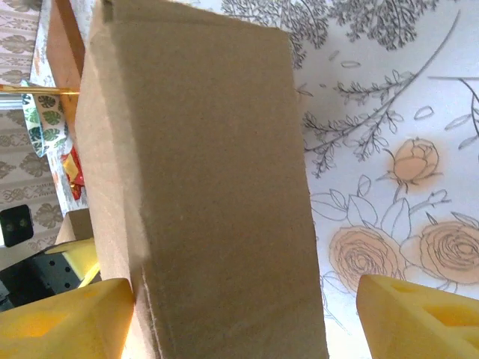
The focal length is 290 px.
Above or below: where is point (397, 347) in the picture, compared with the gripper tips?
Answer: below
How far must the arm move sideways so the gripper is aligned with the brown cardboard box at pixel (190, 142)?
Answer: left by 0.6 in
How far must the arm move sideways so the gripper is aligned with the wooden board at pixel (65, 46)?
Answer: left by 9.2 in
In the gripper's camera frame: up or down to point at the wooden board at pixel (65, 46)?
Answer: up
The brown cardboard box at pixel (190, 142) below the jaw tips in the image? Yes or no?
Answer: no
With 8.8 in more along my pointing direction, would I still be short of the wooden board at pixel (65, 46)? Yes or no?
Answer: yes
